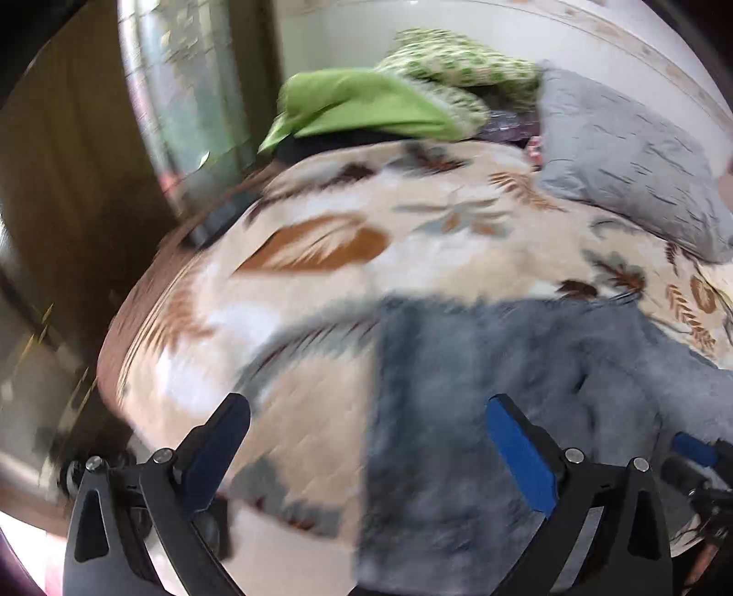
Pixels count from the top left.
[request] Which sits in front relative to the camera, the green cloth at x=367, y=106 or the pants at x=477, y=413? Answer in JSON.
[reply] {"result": "pants"}
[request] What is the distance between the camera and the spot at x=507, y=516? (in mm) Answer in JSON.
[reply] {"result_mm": 110}
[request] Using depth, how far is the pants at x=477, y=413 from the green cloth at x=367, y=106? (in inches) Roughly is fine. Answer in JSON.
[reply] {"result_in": 20}
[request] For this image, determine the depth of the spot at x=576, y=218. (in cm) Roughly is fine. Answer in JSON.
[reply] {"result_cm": 35}
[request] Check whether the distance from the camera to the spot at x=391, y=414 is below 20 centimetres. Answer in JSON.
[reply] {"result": true}
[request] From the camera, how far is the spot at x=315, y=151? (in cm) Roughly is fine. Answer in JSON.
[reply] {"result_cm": 41}
